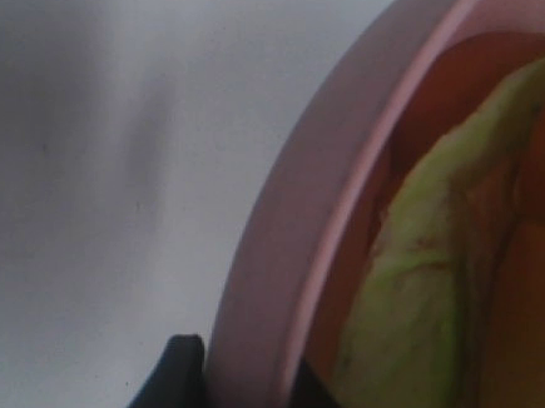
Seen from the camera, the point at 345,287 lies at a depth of 12.3 cm.
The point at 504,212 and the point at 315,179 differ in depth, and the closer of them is the point at 315,179.
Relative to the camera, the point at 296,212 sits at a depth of 9.1 cm.
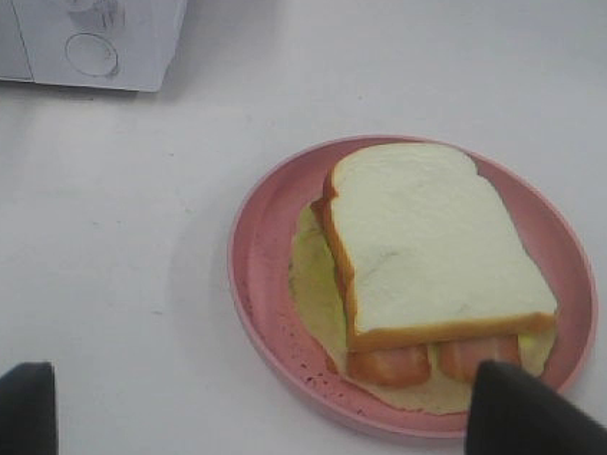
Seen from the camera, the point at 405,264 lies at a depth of 38.7 cm.
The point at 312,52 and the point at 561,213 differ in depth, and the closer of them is the point at 561,213.
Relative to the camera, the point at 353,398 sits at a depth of 38.4 cm.
